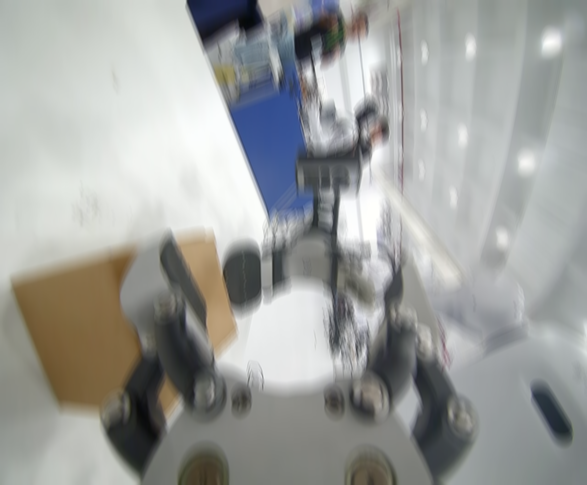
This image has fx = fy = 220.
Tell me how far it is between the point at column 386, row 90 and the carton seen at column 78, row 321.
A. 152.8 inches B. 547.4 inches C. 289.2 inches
C
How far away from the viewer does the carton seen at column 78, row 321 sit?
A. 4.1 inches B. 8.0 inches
A
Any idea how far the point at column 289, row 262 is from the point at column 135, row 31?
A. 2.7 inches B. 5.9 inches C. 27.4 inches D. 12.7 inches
D
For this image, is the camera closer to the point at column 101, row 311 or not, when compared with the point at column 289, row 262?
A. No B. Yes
B
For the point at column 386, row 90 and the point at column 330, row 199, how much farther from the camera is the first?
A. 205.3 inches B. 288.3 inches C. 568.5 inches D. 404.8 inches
A
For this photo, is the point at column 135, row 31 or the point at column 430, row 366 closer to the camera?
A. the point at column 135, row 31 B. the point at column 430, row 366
B
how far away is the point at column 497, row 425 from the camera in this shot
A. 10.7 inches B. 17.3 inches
A
